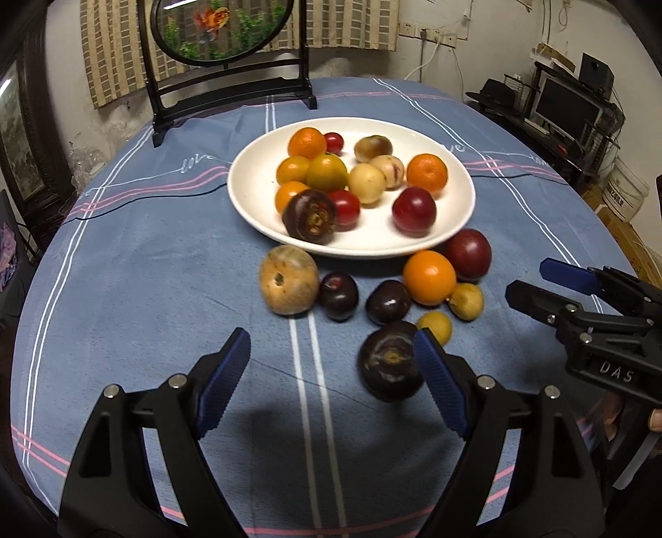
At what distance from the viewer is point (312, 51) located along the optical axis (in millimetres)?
854

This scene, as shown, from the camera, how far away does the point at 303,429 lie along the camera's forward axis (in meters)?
0.126

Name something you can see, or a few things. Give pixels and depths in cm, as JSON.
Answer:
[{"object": "blue tablecloth", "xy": [145, 269], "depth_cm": 19.6}, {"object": "dark purple fruit", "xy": [391, 361], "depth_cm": 13.5}, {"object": "white plate", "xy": [257, 195], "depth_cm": 24.8}]

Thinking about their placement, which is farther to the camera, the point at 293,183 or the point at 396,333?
the point at 293,183

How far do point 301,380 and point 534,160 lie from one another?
53.6 centimetres

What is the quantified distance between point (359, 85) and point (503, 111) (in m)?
0.858

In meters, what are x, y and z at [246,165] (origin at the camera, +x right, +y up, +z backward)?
(-0.094, 0.108, -0.257)

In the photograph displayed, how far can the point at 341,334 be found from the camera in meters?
0.167

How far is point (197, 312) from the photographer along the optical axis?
0.173 m

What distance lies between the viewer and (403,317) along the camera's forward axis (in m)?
0.158

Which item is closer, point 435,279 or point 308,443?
point 308,443

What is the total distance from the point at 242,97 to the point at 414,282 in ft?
1.752

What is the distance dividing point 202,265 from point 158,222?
3.94 inches

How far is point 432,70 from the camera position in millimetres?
967

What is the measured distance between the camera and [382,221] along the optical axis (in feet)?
0.751

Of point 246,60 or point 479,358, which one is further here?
point 246,60

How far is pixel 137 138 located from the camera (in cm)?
40.5

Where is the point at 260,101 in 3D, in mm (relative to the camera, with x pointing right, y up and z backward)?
(-167, 381, -499)
